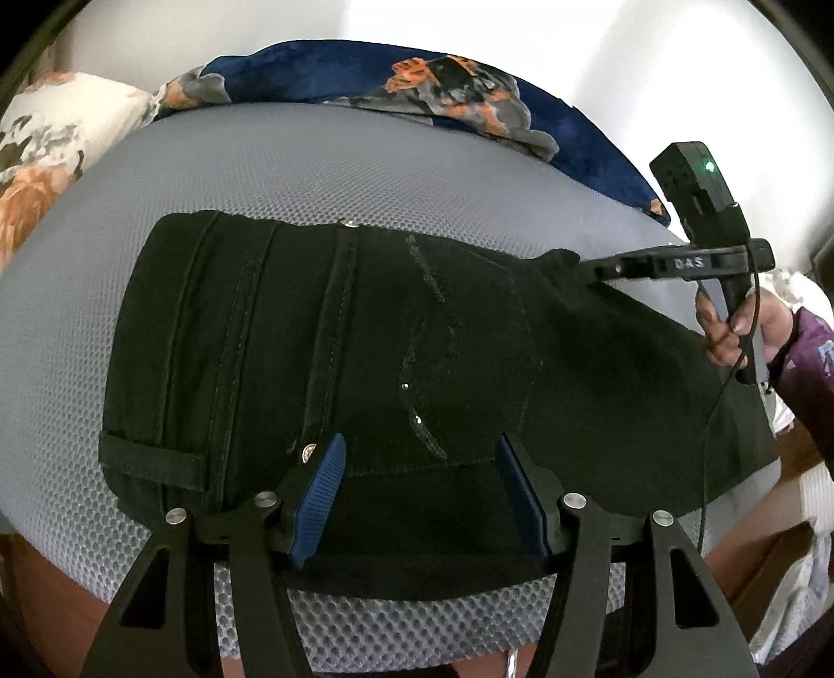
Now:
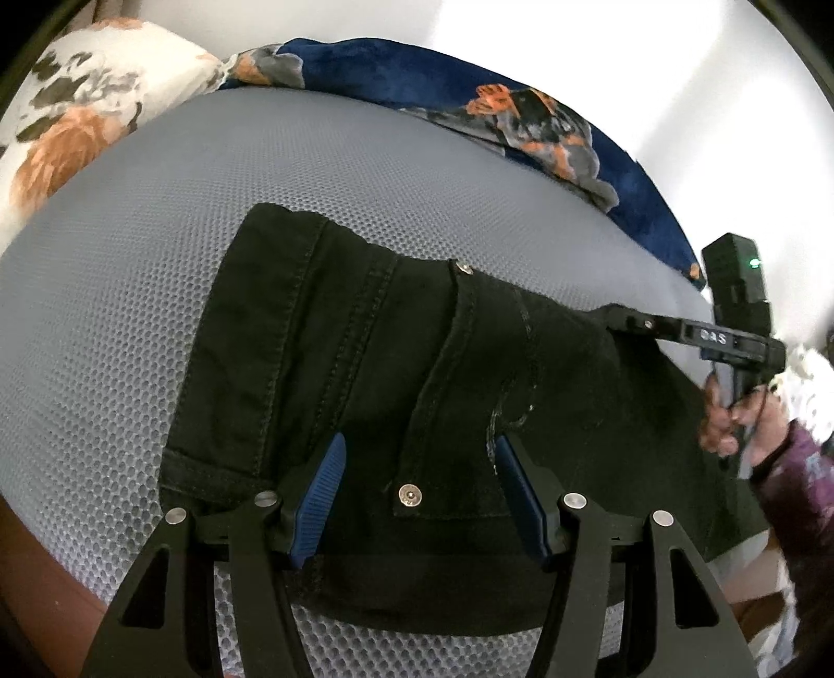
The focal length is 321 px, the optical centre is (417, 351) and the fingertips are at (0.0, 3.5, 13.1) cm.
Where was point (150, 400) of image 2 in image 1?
[100, 400]
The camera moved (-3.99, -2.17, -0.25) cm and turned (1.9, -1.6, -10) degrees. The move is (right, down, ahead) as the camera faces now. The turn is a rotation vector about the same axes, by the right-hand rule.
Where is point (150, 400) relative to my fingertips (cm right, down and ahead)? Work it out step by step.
Match in image 1: (100, 400)
Lens distortion: too large to triangulate
Estimated depth: about 11.2 cm
Right of the camera: about -12.7 cm
Down from the camera: about 2.3 cm
From the fingertips = (right, down, depth) - fingertips = (-12.7, 2.3, 11.2) - (0.0, 3.5, 13.1) = (-12.7, -1.2, -1.9) cm
If I closed now, would that point be between the fingertips? no
